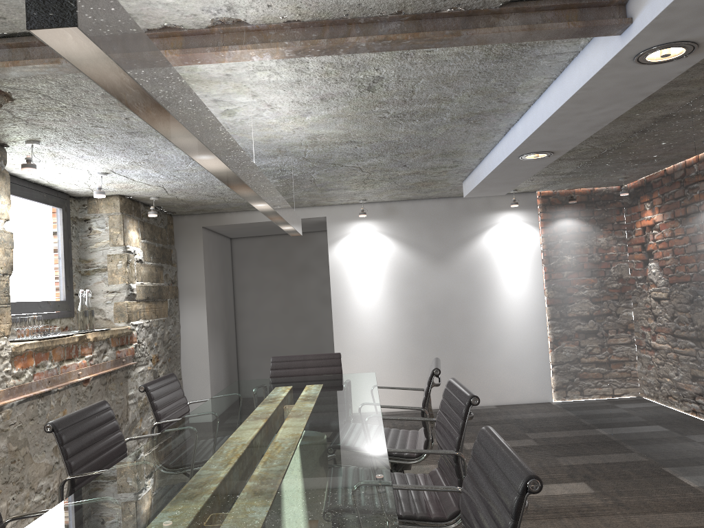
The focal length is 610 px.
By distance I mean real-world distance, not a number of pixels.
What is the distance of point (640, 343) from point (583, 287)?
1.05 m

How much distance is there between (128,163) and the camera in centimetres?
393

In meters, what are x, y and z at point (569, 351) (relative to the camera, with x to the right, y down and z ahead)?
(1.99, 0.80, 5.56)

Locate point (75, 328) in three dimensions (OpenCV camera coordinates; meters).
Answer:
(-2.17, 0.50, 4.79)

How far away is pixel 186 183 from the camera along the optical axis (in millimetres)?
4705

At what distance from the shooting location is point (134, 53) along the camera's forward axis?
1.08 m

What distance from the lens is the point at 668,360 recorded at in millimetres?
3746

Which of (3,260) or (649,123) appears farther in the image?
(649,123)

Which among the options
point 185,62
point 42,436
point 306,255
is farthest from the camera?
point 306,255

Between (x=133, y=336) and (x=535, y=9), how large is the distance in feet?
13.2

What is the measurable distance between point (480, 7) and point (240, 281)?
6.01 meters

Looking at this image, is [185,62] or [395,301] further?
[395,301]

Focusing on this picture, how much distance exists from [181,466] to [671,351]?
3040 millimetres

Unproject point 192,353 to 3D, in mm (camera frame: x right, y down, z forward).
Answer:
(-1634, 914, 6261)

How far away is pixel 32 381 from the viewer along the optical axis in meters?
3.40

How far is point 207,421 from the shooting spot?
2664 millimetres

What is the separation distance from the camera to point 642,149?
3908mm

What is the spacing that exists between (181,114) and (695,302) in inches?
123

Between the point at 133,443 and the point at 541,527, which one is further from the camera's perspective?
the point at 133,443

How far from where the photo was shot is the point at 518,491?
124 centimetres

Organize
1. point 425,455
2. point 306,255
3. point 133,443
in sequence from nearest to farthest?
point 425,455
point 133,443
point 306,255

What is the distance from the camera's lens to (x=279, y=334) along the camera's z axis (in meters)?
7.61

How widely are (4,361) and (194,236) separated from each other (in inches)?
127
